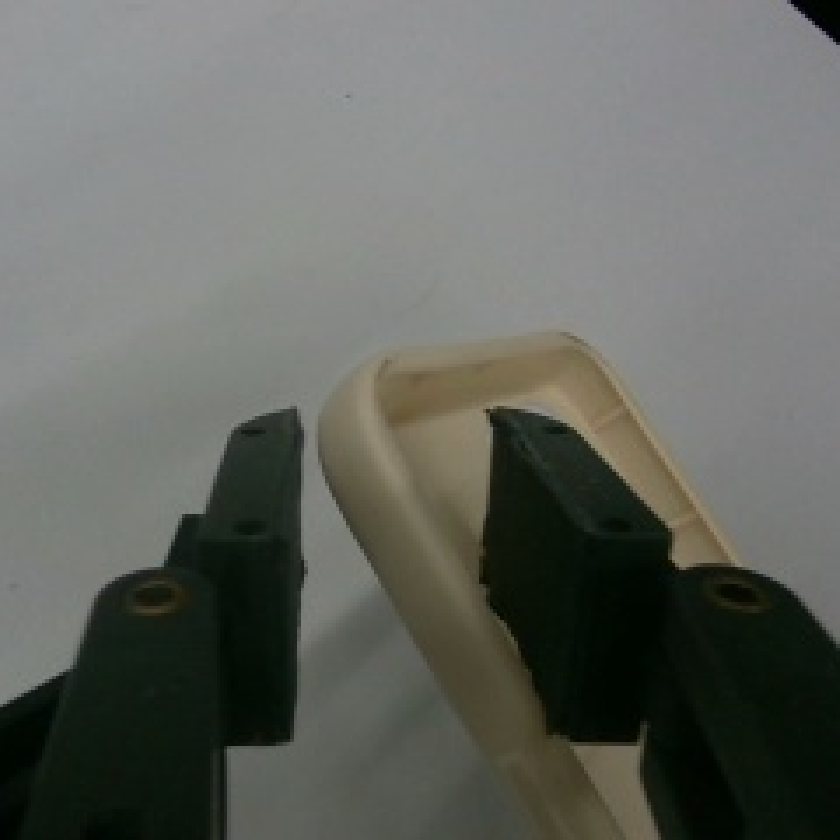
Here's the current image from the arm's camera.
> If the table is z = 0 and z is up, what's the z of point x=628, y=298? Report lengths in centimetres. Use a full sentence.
Measured up from the table, point x=628, y=298 is at 0.0 cm.
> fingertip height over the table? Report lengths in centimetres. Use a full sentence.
The tool tip's height over the table is 9.2 cm.
